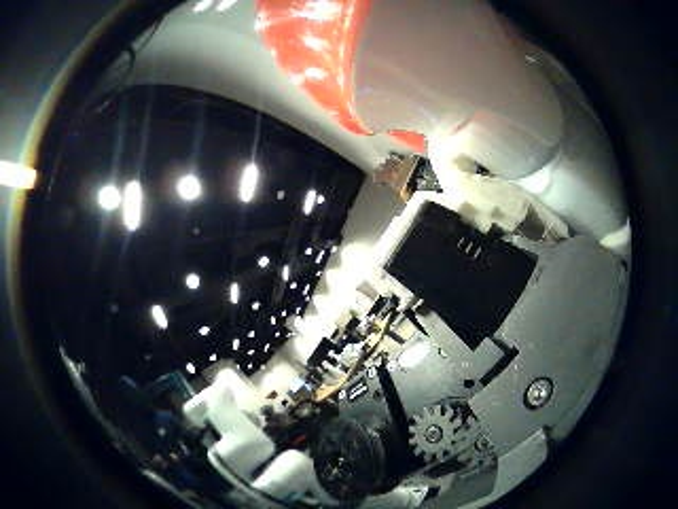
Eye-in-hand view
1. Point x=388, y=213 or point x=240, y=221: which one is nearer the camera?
Point x=240, y=221.
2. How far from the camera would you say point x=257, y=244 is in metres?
4.0 meters.
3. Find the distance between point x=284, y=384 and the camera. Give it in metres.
5.7 meters.
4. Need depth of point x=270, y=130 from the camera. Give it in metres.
2.6 meters.
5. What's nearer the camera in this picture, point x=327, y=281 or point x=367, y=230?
Point x=367, y=230.
